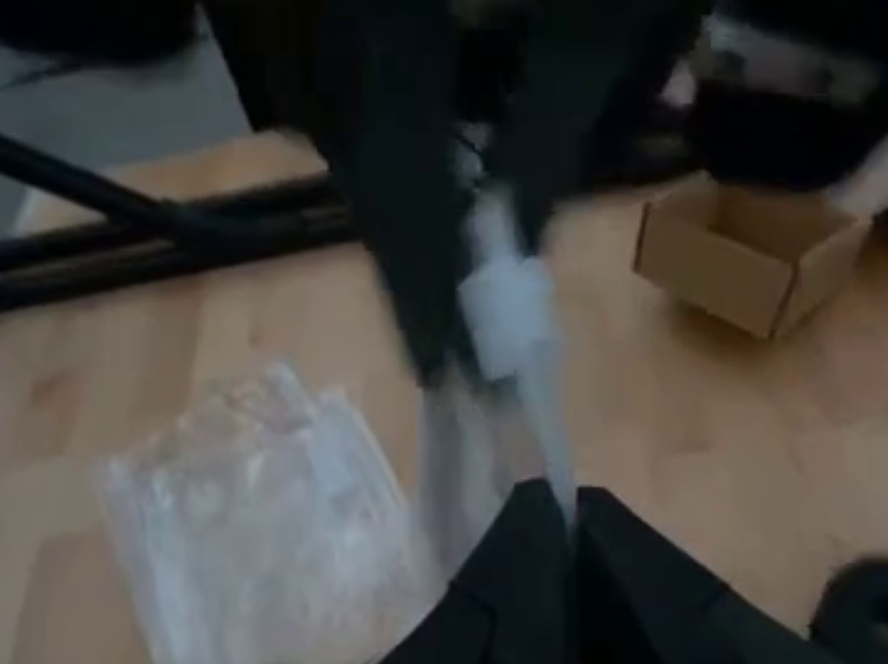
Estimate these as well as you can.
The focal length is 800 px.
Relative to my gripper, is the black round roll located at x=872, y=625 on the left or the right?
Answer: Right.
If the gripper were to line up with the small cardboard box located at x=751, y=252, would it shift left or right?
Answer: Right.
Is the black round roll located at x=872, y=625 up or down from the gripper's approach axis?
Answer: Down.
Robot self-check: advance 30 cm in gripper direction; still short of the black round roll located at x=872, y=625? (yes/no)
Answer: No.
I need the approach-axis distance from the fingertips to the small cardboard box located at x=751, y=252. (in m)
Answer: 0.360 m.
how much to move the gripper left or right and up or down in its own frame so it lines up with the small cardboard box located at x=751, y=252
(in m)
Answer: Right by 0.143 m and down by 0.036 m.
